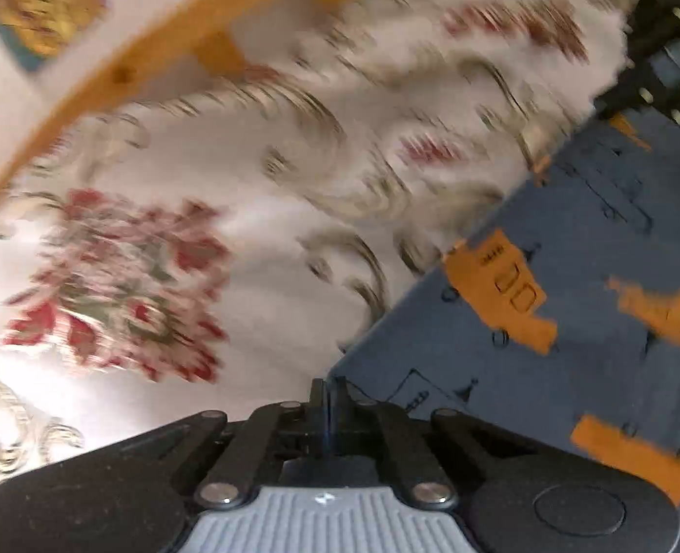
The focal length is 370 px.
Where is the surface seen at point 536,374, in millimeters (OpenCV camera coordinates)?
(92, 44, 147)

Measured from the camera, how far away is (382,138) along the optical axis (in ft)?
0.66

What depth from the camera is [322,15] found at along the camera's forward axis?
0.41 metres

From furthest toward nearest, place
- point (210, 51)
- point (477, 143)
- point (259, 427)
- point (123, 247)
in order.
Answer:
1. point (210, 51)
2. point (477, 143)
3. point (123, 247)
4. point (259, 427)

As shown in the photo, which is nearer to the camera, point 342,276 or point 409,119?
point 342,276

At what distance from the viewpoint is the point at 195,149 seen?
0.746ft

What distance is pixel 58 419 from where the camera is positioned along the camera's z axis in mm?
132

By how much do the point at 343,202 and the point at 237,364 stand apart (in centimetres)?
9.7

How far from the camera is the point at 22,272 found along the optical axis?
16.3cm

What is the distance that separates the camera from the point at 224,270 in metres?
0.17

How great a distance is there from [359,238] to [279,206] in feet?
0.14

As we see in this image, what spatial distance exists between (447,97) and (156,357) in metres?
0.24

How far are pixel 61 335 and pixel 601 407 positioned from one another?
27.2 centimetres

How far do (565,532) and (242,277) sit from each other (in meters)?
0.16

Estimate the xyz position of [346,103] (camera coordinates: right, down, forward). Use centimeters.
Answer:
(0.5, -11.3, 21.9)

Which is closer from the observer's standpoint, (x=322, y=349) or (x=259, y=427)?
(x=259, y=427)

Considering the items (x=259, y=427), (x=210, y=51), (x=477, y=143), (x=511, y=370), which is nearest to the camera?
(x=259, y=427)

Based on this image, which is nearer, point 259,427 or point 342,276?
point 259,427

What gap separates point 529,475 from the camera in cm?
5.7

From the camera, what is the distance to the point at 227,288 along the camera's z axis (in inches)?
6.75

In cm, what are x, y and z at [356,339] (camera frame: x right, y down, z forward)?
(0.8, 3.0, 17.5)

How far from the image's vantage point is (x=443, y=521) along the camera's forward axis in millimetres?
49

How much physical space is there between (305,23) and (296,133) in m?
0.32
